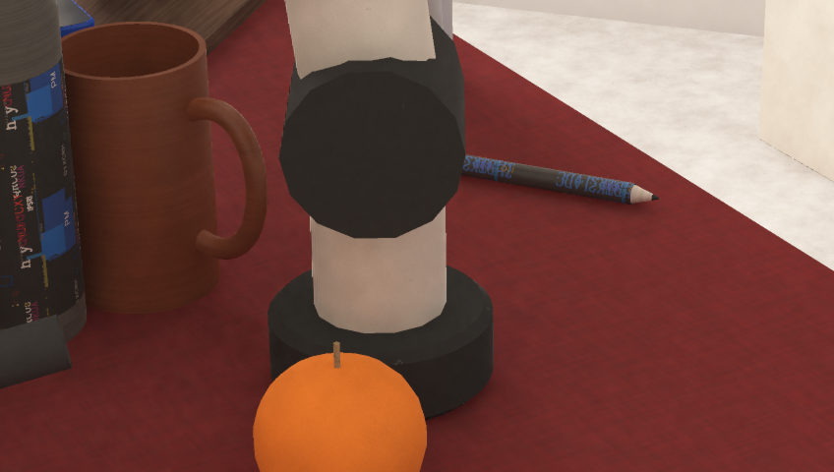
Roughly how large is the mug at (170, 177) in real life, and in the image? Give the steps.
True size ~ 13.0 cm
Endpoints: (156, 22), (182, 305)
Size in the image = sqrt((182 - 156)**2 + (305 - 22)**2) = 284 px
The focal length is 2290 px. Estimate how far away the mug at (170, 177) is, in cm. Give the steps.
Distance from the camera = focal length * true size / size in the image = 2290 * 13.0 / 284 = 104.8 cm
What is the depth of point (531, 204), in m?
1.135
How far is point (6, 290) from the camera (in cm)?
98.9
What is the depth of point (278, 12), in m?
1.383
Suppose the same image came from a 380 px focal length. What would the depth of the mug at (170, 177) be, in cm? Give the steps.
Distance from the camera = focal length * true size / size in the image = 380 * 13.0 / 284 = 17.4 cm
